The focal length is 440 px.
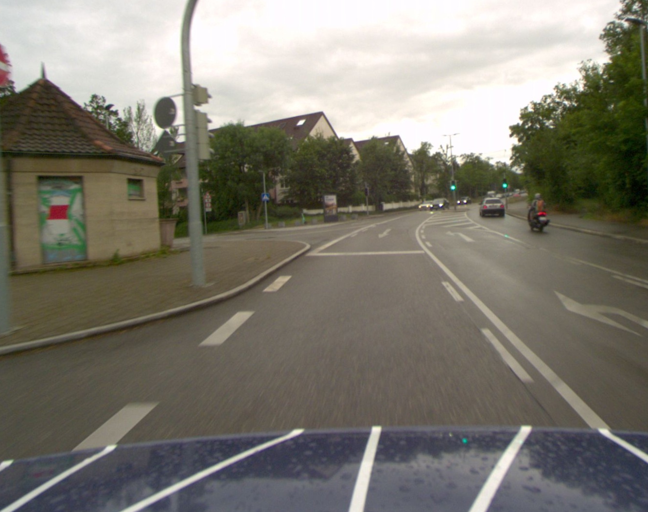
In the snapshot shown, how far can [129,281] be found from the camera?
9.72 meters

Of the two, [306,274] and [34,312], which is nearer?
[34,312]

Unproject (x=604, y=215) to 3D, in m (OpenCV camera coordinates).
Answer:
(15.47, -2.17, 22.53)

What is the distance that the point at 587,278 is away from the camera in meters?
8.40

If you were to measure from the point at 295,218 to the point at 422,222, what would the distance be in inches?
780

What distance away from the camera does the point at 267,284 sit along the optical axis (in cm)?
950

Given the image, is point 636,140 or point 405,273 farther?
point 636,140

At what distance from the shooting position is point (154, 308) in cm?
751

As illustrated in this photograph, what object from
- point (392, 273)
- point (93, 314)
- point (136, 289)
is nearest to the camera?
point (93, 314)

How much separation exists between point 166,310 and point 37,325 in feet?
5.36

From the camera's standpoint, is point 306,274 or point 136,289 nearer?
point 136,289

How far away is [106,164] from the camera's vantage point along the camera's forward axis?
432 inches

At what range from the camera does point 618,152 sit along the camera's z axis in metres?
17.0

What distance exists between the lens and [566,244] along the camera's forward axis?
45.4ft

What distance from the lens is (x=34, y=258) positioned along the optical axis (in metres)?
10.4

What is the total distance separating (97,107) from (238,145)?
12.0 m

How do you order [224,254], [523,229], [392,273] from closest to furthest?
[392,273] → [224,254] → [523,229]

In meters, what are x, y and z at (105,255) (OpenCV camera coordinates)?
(-5.04, -0.09, 11.22)

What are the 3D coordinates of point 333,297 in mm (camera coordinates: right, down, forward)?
(222, 706, 7939)

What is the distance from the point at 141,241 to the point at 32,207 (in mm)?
2571

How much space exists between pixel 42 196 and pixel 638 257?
565 inches

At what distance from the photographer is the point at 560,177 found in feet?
100

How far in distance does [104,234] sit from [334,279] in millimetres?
5661
